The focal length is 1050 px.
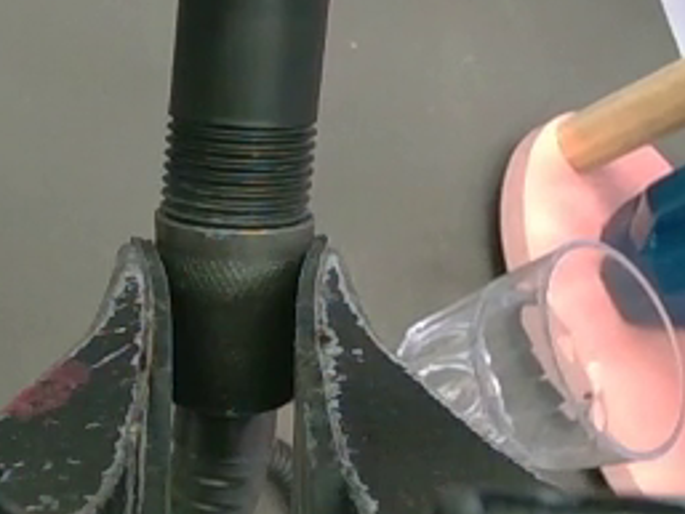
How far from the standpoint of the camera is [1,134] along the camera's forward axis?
35.6cm

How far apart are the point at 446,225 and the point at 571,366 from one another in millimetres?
89

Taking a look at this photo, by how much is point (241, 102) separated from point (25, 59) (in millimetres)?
269

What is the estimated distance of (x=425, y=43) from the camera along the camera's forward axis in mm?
537

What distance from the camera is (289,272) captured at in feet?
0.45

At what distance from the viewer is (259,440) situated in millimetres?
144

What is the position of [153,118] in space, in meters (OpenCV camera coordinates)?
(-0.074, -0.054, 0.403)

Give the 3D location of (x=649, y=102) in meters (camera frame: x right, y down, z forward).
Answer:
(0.144, -0.074, 0.498)

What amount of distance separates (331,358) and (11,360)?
9.94 inches

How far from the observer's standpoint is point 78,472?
76 mm

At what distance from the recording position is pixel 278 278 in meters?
0.14

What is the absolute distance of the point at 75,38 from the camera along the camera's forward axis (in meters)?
0.39

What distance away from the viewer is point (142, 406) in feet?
0.31

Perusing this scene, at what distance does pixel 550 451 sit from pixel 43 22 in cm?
24.7

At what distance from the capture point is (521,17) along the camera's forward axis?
61.0 centimetres

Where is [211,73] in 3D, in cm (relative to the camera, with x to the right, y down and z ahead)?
(-1.6, -2.3, 12.9)

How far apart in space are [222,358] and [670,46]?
2.144 ft
